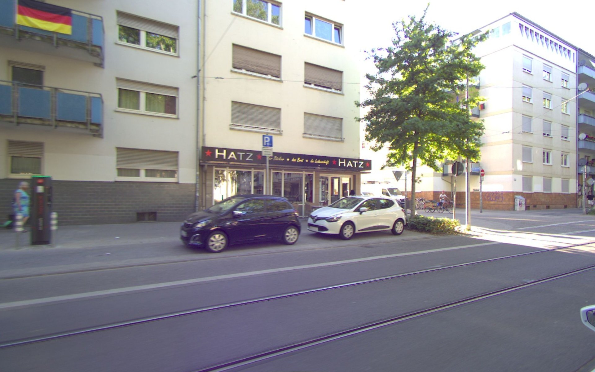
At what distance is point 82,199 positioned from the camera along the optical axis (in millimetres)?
12050

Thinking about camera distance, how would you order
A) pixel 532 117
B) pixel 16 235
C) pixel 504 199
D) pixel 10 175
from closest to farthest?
pixel 16 235 → pixel 10 175 → pixel 504 199 → pixel 532 117

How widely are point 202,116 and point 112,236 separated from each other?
6.85m

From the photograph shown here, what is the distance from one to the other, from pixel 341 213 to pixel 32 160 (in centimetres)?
1166

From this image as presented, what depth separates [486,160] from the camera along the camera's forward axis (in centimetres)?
2969

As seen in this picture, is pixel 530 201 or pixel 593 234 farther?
pixel 530 201

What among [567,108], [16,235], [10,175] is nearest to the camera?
[16,235]

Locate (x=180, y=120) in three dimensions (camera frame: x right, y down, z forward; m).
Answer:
(-5.43, -2.96, 13.87)

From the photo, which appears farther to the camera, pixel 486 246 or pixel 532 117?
pixel 532 117

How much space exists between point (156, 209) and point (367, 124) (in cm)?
1138

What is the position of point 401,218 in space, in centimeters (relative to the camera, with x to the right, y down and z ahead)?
(400, 115, 1197)

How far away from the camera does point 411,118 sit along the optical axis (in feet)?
39.3

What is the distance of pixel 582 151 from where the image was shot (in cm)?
3805

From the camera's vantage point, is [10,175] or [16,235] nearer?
[16,235]

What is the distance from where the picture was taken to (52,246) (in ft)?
25.8

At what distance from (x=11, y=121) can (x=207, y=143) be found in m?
6.82

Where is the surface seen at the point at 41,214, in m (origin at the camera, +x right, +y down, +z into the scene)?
(-6.91, 0.68, 8.18)

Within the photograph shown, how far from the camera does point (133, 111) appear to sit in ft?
42.4

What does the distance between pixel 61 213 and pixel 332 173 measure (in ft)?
42.9

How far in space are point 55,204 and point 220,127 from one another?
7178mm

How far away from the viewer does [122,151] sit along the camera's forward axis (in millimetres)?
12844

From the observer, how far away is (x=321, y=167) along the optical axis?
1704 centimetres

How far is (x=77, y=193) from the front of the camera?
1197cm
